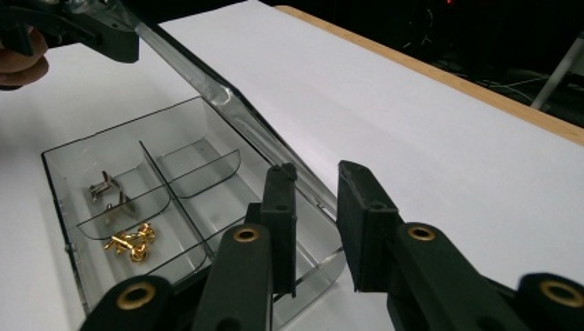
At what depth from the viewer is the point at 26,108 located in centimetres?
31.4

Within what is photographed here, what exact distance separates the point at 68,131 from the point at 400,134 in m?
0.33

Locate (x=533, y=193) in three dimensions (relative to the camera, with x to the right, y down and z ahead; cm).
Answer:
(19.8, 2.2, 24.2)

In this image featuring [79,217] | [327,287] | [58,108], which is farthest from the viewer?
[58,108]

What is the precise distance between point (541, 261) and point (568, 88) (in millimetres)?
1735

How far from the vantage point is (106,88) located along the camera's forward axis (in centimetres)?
34.5

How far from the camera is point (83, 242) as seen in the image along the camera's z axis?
0.18 meters

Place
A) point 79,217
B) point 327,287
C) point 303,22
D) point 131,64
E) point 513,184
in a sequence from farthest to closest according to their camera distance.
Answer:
point 303,22
point 131,64
point 513,184
point 79,217
point 327,287

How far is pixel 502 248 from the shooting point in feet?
0.68

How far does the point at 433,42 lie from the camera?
5.595ft

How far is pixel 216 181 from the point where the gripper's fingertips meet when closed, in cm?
14.6

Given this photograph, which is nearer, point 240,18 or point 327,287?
point 327,287

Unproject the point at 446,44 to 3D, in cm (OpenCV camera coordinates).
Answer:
(90.0, -70.1, 171.2)

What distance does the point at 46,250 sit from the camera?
20.1 cm

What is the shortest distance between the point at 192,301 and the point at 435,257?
0.05 metres

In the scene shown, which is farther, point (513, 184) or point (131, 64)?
point (131, 64)

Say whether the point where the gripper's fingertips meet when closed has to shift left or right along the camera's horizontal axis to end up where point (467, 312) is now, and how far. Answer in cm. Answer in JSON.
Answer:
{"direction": "right", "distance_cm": 1.9}

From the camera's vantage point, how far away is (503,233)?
215 mm

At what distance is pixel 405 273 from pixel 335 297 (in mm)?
132

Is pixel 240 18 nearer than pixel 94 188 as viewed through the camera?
No

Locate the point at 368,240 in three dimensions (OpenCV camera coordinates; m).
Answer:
(0.020, 0.019, 0.076)

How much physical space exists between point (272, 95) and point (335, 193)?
15.3 cm

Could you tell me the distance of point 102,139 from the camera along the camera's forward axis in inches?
8.71

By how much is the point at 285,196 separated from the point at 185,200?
17.1cm

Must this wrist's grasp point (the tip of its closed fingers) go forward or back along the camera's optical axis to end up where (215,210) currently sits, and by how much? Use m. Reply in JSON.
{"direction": "forward", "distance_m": 0.112}

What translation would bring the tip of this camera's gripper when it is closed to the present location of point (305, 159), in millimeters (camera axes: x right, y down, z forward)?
(4, -15, 154)

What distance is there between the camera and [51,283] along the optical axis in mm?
185
